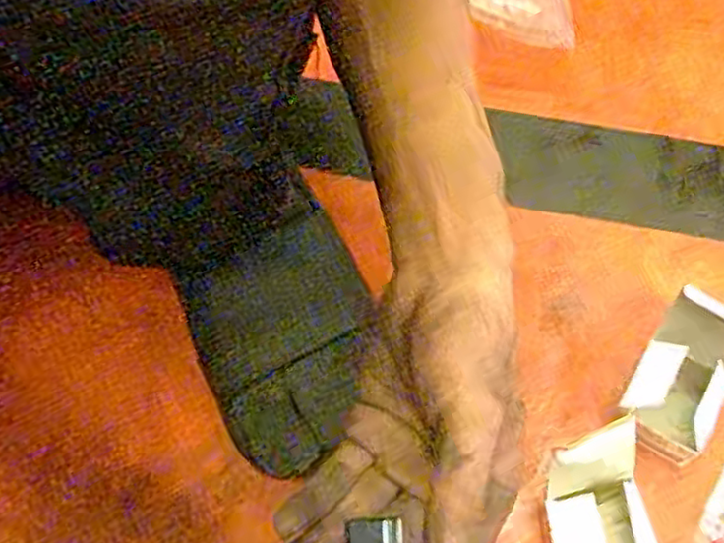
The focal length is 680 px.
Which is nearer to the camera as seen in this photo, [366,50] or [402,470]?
[402,470]

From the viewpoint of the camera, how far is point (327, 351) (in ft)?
1.442

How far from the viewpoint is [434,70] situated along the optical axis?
0.313 meters

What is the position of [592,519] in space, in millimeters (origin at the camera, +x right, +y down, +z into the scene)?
(131, 141, 377)

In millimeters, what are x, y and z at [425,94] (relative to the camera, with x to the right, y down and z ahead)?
(30, -82, 310)

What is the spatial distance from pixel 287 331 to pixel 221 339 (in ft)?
0.128

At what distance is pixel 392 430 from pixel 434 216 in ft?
0.298

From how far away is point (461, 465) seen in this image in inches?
9.29

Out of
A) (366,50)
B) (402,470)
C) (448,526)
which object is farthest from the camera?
(366,50)

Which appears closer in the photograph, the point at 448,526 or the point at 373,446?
the point at 448,526

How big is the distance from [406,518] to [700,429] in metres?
0.216

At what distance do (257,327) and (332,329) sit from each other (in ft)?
0.152

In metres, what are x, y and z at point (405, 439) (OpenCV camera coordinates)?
(0.019, 0.068, 0.283)

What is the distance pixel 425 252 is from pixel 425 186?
0.100ft

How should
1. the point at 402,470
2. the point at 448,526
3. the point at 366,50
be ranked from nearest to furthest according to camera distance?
1. the point at 448,526
2. the point at 402,470
3. the point at 366,50

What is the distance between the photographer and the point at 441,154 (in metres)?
0.301

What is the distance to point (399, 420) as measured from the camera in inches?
11.31

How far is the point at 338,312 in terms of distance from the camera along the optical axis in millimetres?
449

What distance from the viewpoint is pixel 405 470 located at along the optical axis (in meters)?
0.278

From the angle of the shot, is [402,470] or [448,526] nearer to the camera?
[448,526]

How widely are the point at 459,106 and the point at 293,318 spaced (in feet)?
0.636

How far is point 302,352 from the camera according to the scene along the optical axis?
0.441m

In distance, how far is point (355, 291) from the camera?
1.488 feet
